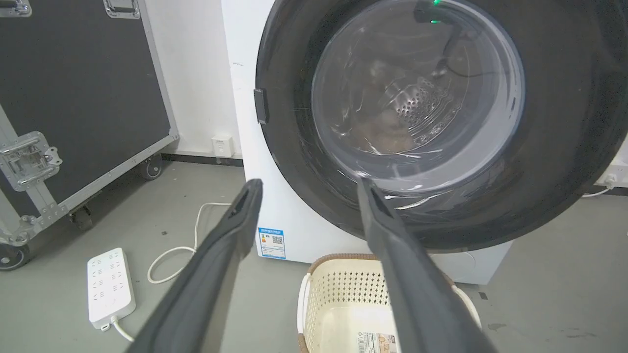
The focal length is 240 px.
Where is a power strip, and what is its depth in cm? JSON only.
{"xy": [110, 289], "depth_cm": 60.4}
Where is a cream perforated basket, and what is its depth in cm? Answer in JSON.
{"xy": [343, 309], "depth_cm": 57.9}
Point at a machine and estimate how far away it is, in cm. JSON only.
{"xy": [450, 98], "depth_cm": 43.2}
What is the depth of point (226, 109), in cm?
111.3
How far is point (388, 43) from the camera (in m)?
0.41
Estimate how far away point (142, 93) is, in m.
0.96
